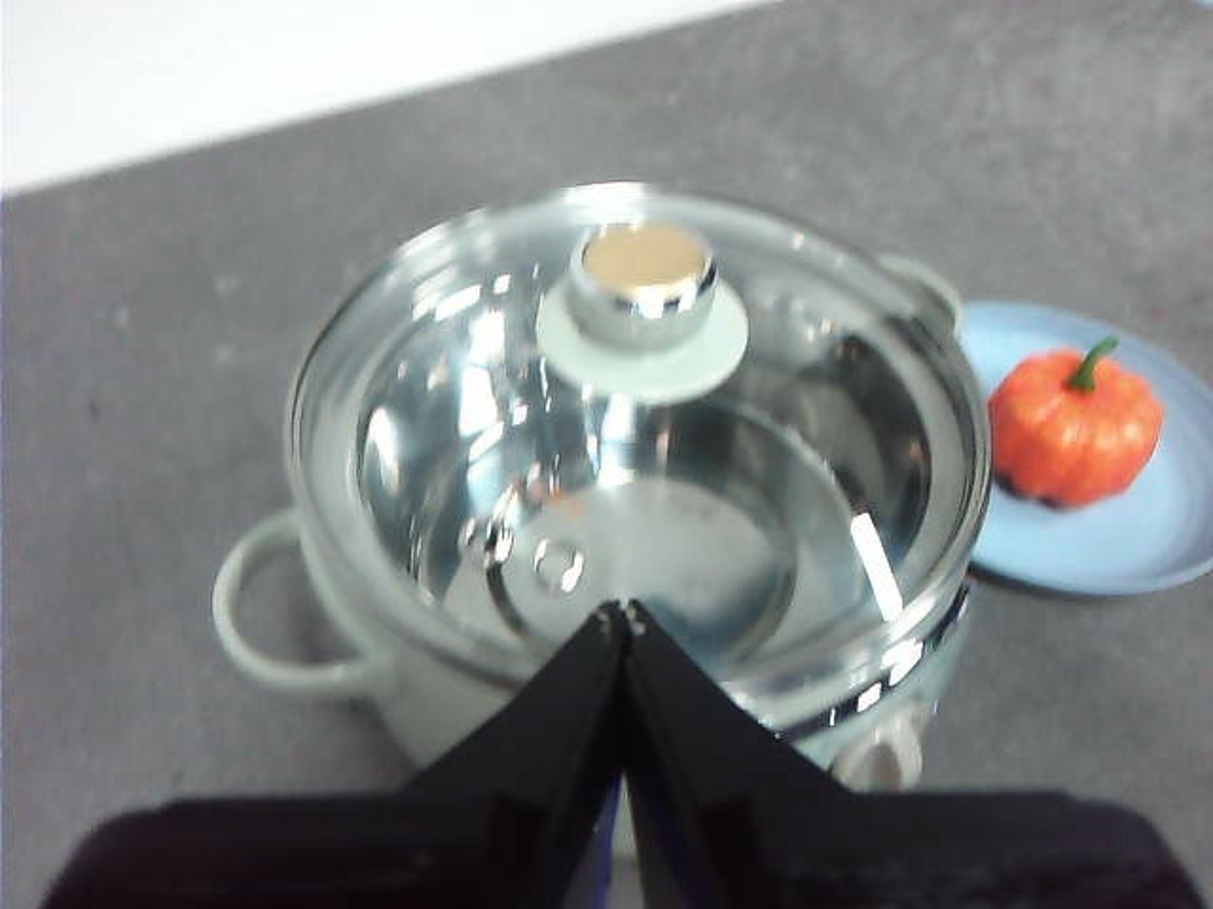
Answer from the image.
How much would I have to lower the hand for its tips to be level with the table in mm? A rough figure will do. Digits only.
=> 235
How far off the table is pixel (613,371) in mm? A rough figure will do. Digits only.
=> 175
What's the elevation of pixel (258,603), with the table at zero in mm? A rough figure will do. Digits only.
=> 0
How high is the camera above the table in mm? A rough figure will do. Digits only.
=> 353
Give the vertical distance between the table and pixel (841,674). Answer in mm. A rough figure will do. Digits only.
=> 133
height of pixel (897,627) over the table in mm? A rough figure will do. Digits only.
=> 132
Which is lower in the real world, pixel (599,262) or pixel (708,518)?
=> pixel (708,518)
